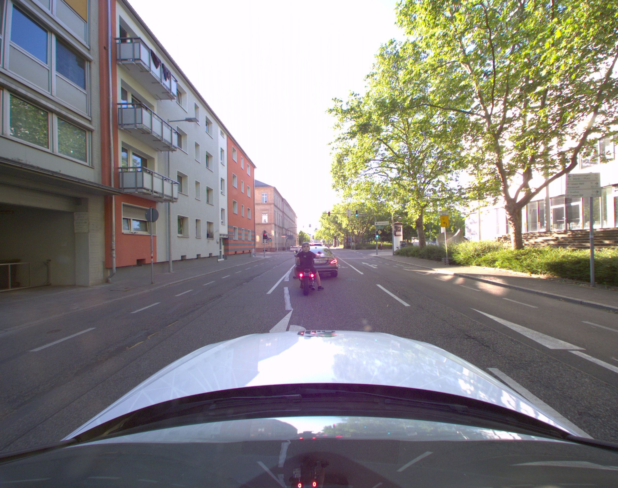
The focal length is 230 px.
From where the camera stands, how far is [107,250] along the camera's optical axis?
9500 mm

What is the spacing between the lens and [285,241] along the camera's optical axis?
2511 inches

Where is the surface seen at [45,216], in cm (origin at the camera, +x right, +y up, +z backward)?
(-1055, 102, -910)

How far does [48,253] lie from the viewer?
9053mm

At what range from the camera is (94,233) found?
904 centimetres

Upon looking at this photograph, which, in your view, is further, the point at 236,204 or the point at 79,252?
the point at 236,204

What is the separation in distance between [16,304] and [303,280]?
7950 millimetres

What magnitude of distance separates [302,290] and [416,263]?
12.5 m

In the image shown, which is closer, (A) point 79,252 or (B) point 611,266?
(B) point 611,266

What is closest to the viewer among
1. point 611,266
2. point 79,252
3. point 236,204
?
point 611,266

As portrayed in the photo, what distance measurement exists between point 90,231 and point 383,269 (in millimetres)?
13686

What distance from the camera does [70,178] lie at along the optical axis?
7.36 metres

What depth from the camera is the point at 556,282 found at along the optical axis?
7.95m

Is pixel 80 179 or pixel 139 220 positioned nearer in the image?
pixel 80 179

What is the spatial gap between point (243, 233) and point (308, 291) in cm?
2207

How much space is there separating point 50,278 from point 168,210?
18.5 ft

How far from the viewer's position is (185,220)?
1540 cm

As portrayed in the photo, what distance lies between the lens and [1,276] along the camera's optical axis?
27.6 ft

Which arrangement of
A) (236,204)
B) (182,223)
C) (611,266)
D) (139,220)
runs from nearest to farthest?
(611,266)
(139,220)
(182,223)
(236,204)

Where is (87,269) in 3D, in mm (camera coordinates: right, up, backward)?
(-8645, -1019, -8870)

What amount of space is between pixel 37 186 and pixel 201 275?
22.4 feet

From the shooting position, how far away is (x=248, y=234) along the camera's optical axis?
98.0 feet

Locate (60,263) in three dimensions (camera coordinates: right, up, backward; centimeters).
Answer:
(-991, -82, -907)
